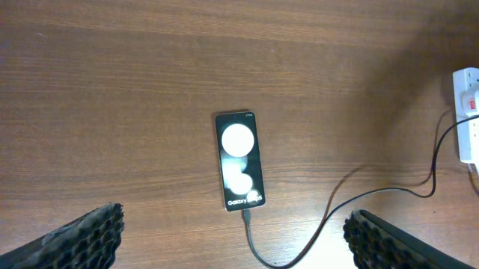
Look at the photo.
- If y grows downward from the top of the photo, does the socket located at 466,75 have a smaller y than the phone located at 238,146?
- Yes.
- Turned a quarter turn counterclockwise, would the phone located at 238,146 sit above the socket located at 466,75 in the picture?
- No.
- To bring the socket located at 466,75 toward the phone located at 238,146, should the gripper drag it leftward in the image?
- Yes.
